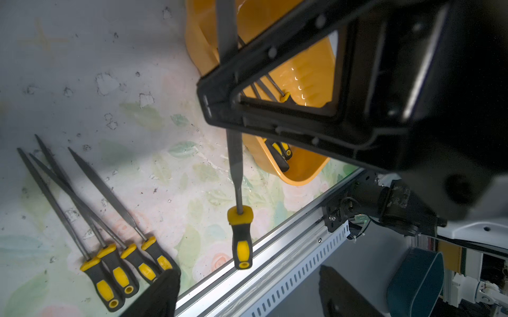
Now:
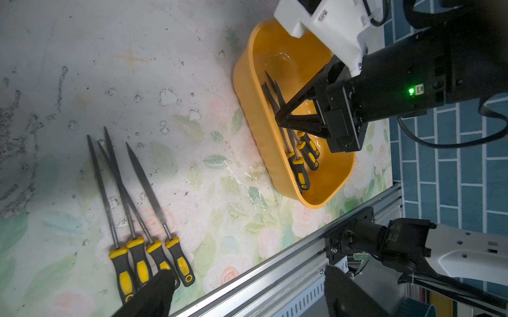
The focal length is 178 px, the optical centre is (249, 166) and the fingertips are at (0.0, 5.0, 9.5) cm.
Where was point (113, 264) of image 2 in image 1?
[87, 275]
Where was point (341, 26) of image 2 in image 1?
out of view
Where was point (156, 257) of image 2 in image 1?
[133, 261]
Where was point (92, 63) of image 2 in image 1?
out of view
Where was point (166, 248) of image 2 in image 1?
[143, 250]
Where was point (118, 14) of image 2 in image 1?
out of view
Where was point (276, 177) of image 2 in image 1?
[256, 156]
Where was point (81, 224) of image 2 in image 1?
[42, 242]
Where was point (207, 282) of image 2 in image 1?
[197, 271]
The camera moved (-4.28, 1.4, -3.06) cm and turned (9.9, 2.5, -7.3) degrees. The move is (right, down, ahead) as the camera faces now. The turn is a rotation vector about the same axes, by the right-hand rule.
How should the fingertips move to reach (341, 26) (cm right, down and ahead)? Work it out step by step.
In image 1: out of view, so can't triangulate
Depth by eye ≈ 13.9 cm
Right of the camera ≈ 7.2 cm
Down from the camera ≈ -10.3 cm
Offset = (right, down, depth) − fingertips = (7.2, -10.3, 13.9) − (0.0, 5.0, 9.5) = (7.2, -15.3, 4.4) cm
Is that point where the fingertips would close? no
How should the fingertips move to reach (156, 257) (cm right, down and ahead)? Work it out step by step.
In image 1: (133, 261)
Lens distortion: small
With the camera's turn undone = (133, 261) rotated by (-9.9, -2.5, 7.3) degrees = (92, 290)
Parallax in x = 92 − 156 = -64 px
Pixels from centre = 92 − 249 = -157 px
Depth = (focal length × move right − pixels from centre × move ahead) / parallax = (178 × (-4.28) − (-157) × (-3.06)) / (-64) = (-761.84 − 480.42) / (-64) = -1242.26 / (-64) = 19.4 cm
Right of the camera ≈ -10.1 cm
Down from the camera ≈ 9.3 cm
Offset = (right, down, depth) − fingertips = (-10.1, 9.3, 19.4) − (0.0, 5.0, 9.5) = (-10.1, 4.3, 9.9) cm
Is that point where the fingertips would close? no
